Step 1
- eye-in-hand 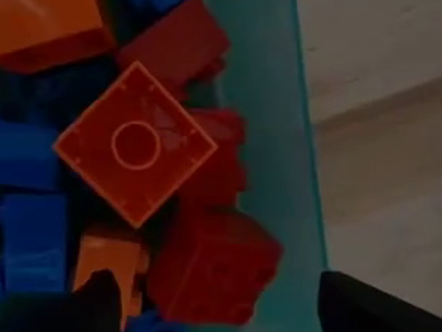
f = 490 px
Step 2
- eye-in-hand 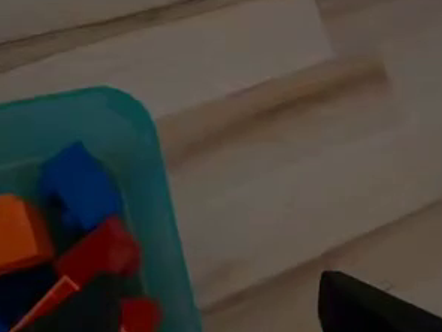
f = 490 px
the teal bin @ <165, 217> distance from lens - 173 millimeters
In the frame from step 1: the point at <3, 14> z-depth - 119 millimeters
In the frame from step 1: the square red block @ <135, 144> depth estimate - 131 millimeters
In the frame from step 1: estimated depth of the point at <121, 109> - 129 millimeters
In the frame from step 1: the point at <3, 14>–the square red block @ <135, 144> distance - 46 millimeters
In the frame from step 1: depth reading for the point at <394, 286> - 218 millimeters
